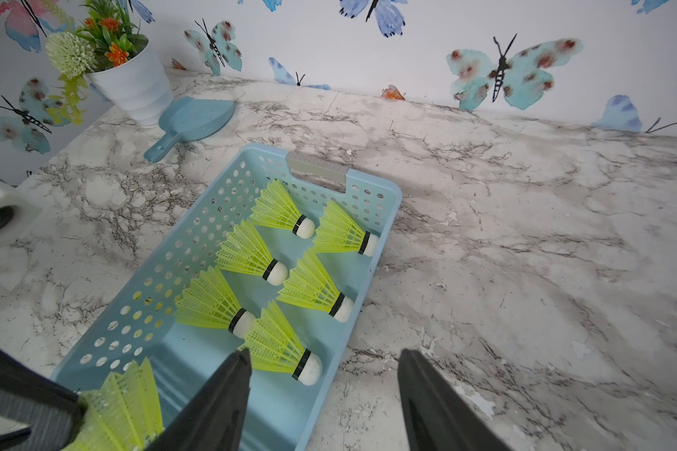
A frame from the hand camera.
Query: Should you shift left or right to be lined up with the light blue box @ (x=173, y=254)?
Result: Left
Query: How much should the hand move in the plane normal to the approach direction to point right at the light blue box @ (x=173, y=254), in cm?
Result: 15.6 cm left, 5.9 cm down
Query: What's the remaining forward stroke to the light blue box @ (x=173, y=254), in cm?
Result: 16.4 cm
